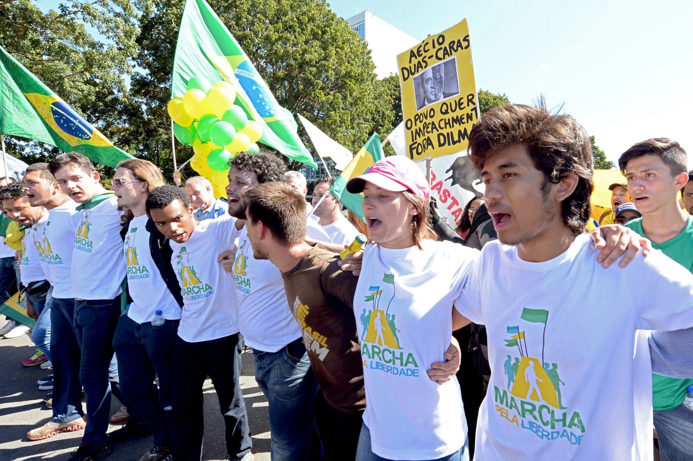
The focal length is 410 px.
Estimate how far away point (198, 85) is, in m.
5.363
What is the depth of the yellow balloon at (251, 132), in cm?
530.1
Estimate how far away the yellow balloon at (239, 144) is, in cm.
508.2
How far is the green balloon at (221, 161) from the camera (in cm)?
508.6
